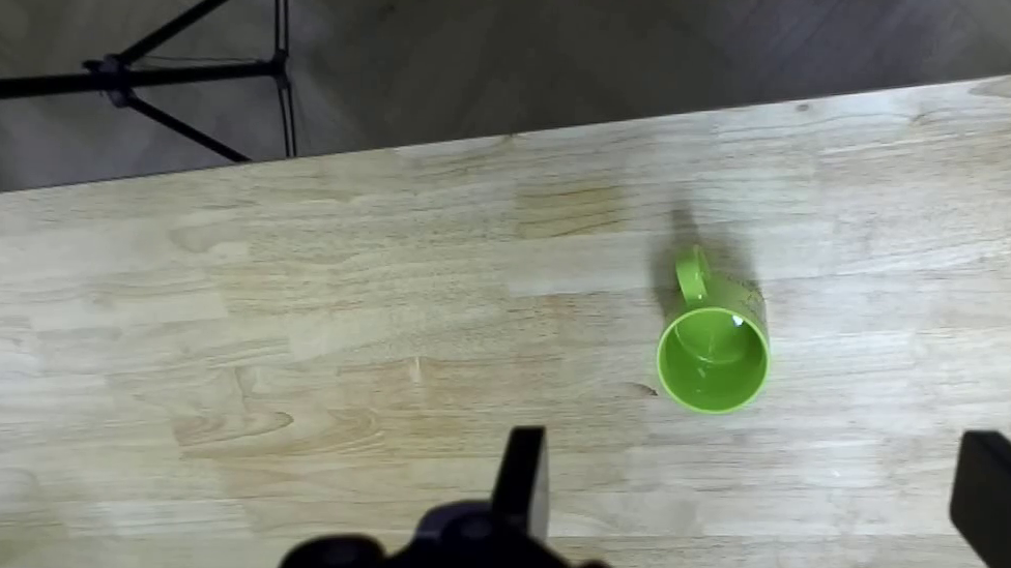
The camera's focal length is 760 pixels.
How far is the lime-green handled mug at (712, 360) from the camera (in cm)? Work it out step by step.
Real size ~ 11.2 cm
Edge pixels: (701, 412), (730, 277)
Size in pixels = sqrt((730 - 701)**2 + (412 - 277)**2) = 138 px
Distance from the camera = focal length * real size / size in pixels = 760 * 11.2 / 138 = 61.7 cm
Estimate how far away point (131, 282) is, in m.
0.737
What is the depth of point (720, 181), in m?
0.607
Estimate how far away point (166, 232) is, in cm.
70.8
